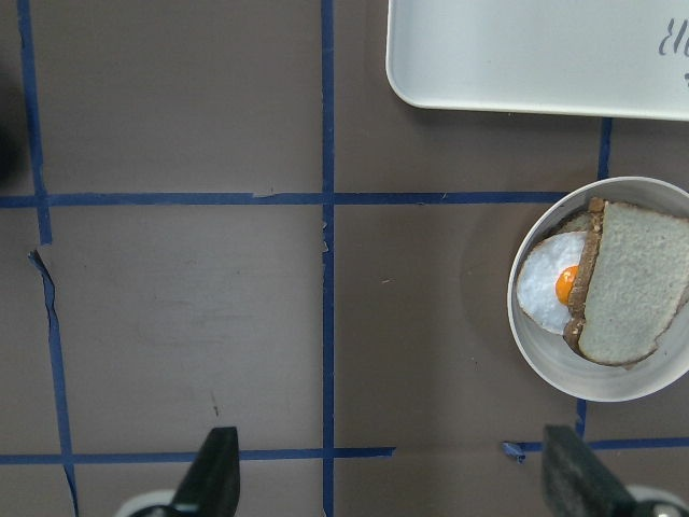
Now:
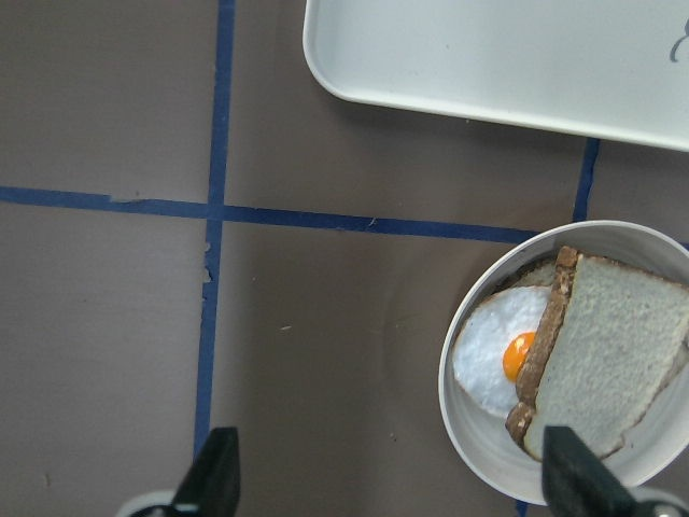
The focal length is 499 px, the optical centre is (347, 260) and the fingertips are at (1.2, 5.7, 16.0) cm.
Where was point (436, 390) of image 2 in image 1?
[506, 318]
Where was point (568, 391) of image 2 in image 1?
[609, 305]
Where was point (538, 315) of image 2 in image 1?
[579, 252]
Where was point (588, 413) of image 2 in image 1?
[626, 322]
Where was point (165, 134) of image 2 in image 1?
[289, 145]
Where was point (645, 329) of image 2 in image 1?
[663, 255]
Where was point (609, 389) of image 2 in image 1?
[641, 303]
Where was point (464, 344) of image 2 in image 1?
[524, 279]
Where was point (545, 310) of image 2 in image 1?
[584, 247]
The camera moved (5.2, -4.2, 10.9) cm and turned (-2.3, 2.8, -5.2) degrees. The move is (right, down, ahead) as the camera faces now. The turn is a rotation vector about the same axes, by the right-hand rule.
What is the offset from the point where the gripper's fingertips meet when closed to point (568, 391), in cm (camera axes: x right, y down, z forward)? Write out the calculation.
Same point in image 1: (609, 305)
Lens distortion: small
Without the rotation = (609, 305) rotated by (2.3, -2.8, 5.2) degrees = (574, 306)
Parallax in y = 306 - 391 = -85 px
Pixels from centre = 306 - 260 = 46 px
Depth = (focal length * move down - pixels from centre * move ahead) / parallax = (499 * (-4.2) - 46 * 10.9) / (-85) = (-2095.8 - 501.4) / (-85) = -2597.2 / (-85) = 30.6 cm
Right of the camera = (x - centre x) * depth / focal length = (568 - 347) * 30.6 / 499 = 13.6 cm
Down from the camera = (y - centre y) * depth / focal length = (391 - 260) * 30.6 / 499 = 8.0 cm
Offset = (right, down, depth) - fingertips = (13.6, 8.0, 30.6) - (1.2, 5.7, 16.0) = (12.4, 2.3, 14.6) cm
Between the fingers? no
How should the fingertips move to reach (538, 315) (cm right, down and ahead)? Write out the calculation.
Same point in image 1: (579, 252)
Lens distortion: small
Without the rotation = (579, 252) rotated by (2.3, -2.8, 5.2) degrees = (551, 252)
Parallax in y = 252 - 315 = -63 px
Pixels from centre = 252 - 260 = -8 px
Depth = (focal length * move down - pixels from centre * move ahead) / parallax = (499 * (-4.2) - (-8) * 10.9) / (-63) = (-2095.8 - (-87.2)) / (-63) = -2008.6 / (-63) = 31.9 cm
Right of the camera = (x - centre x) * depth / focal length = (538 - 347) * 31.9 / 499 = 12.2 cm
Down from the camera = (y - centre y) * depth / focal length = (315 - 260) * 31.9 / 499 = 3.5 cm
Offset = (right, down, depth) - fingertips = (12.2, 3.5, 31.9) - (1.2, 5.7, 16.0) = (11.0, -2.2, 15.9) cm
Between the fingers? no
